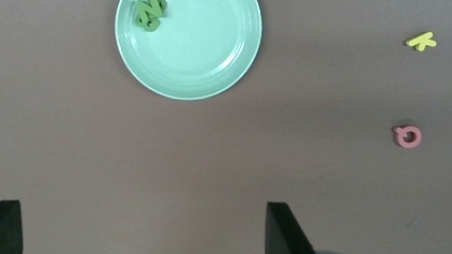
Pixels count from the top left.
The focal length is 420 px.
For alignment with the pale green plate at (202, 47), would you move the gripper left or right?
Right, no doubt.
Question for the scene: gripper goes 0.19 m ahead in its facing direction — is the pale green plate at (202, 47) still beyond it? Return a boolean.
true
